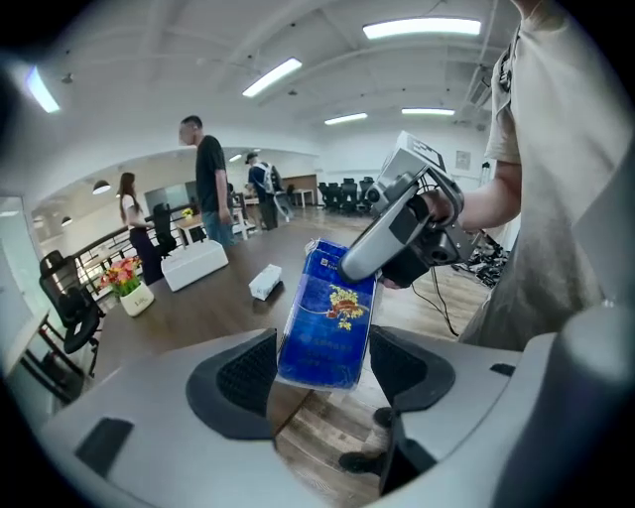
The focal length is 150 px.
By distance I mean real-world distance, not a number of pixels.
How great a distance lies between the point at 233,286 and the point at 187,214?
2.69 metres

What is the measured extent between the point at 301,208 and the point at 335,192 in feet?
6.48

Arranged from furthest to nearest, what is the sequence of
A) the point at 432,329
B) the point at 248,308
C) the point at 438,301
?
the point at 438,301 → the point at 432,329 → the point at 248,308

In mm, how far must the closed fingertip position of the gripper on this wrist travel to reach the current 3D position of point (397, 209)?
118

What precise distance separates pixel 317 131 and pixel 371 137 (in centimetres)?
215.0

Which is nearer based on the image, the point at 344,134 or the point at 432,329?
the point at 432,329

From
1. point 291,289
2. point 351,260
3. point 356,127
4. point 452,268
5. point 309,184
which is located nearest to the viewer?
point 351,260

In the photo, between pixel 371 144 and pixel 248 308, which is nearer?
pixel 248 308

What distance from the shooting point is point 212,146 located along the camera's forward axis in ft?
3.15

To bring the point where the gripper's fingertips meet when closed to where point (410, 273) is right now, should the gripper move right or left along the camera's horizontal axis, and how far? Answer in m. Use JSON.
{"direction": "right", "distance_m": 0.102}

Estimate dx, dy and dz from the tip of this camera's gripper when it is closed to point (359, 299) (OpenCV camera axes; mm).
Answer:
(25, -12, 27)

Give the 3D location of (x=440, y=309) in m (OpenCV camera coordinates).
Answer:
(1.124, 0.528, 1.204)

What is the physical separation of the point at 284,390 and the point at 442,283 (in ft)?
6.61

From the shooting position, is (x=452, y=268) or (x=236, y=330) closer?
(x=236, y=330)

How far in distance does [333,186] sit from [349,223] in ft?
5.12

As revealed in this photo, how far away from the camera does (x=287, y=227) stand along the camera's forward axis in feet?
3.46

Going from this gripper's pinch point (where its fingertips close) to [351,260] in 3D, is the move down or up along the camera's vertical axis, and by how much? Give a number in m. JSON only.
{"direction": "up", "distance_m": 0.048}

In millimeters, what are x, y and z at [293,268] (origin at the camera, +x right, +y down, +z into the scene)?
(-117, 52, 562)

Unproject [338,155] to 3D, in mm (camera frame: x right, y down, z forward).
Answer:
(539, -3672, 4936)

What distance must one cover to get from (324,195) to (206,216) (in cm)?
453.7

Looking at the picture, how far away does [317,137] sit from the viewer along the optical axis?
4.94m

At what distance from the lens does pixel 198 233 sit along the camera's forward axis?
2817mm

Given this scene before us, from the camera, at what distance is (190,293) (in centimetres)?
43.5

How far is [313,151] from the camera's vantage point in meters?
4.97

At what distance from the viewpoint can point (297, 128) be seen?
162.45 inches

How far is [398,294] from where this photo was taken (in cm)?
144.7

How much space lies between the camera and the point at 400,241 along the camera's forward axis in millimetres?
131
